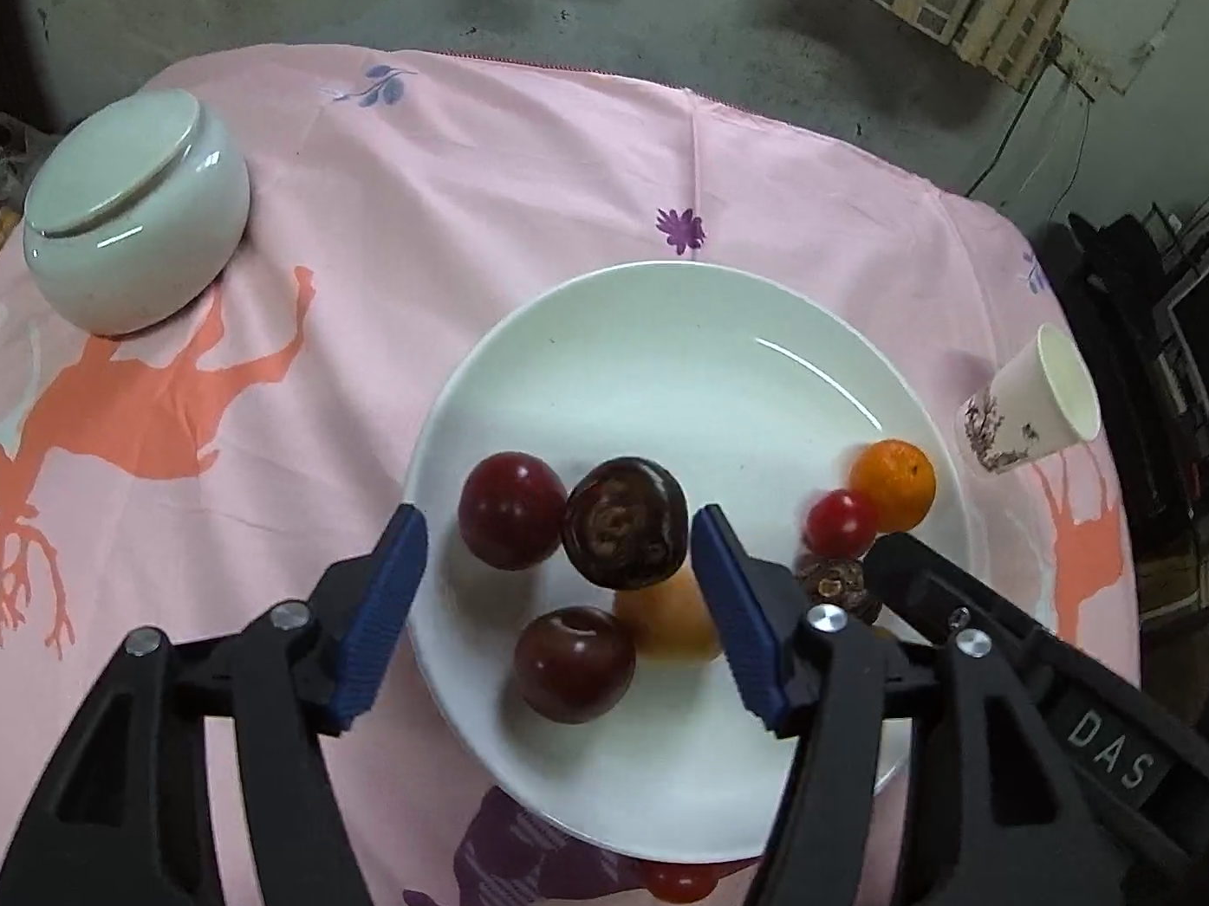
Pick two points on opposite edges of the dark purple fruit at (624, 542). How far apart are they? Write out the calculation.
True size ≈ 3.8 cm
Edges: (624, 456), (624, 591)
Size in the image = 591 - 456 = 135 px
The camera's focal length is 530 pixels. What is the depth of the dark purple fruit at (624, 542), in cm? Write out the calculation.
Depth = focal length × true size / size in the image = 530 × 3.8 / 135 = 14.9 cm
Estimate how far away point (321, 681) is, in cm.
6.4
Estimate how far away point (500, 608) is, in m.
0.181
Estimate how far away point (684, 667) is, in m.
0.180
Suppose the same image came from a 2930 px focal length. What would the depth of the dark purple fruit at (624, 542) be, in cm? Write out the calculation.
Depth = focal length × true size / size in the image = 2930 × 3.8 / 135 = 82.5 cm
